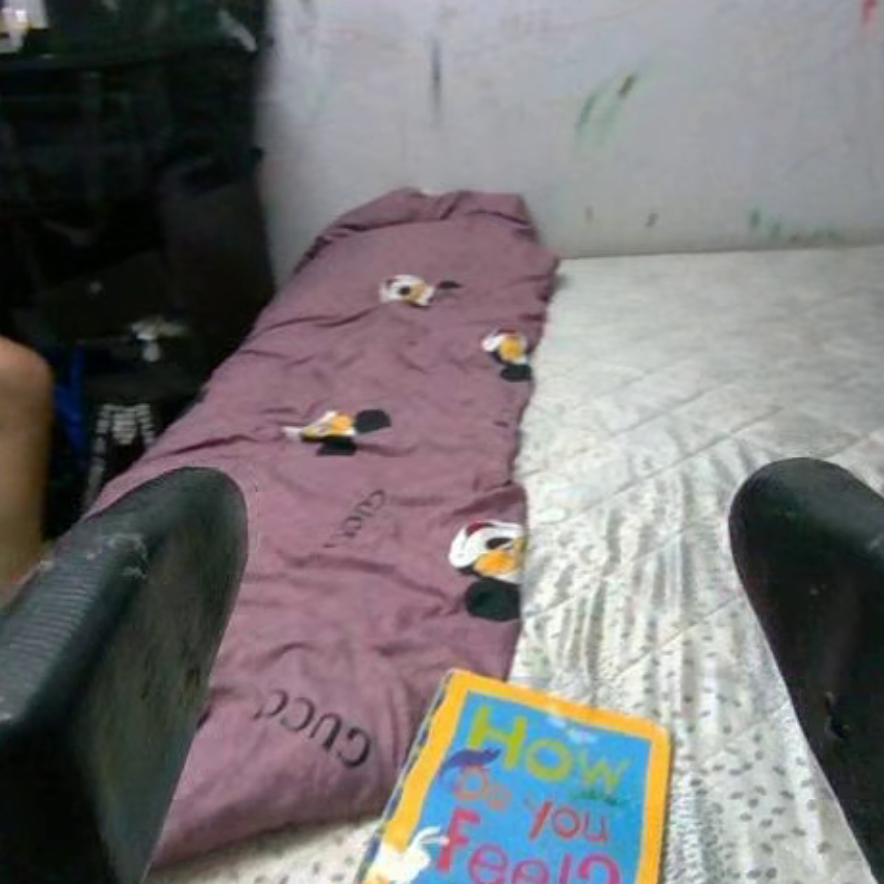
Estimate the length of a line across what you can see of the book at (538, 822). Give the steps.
Real size ≈ 16.3 cm
Opposite edges: (397, 784), (659, 855)
Apparent size = √((659 − 397)² + (855 − 784)²) = 271 px
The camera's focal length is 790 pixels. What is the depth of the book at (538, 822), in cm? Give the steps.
Depth = focal length × real size ÷ apparent size = 790 × 16.3 ÷ 271 = 47.5 cm
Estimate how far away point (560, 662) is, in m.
0.612
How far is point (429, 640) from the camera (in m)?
0.615
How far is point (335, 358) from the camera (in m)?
1.126
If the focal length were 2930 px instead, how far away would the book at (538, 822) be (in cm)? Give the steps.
Depth = focal length × real size ÷ apparent size = 2930 × 16.3 ÷ 271 = 176.2 cm
